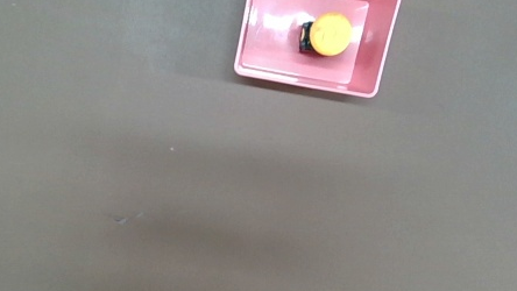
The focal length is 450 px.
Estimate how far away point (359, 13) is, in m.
0.49
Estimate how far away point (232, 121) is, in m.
0.53
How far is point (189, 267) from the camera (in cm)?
57.8
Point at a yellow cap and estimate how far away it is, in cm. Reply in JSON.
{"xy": [330, 36], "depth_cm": 42.0}
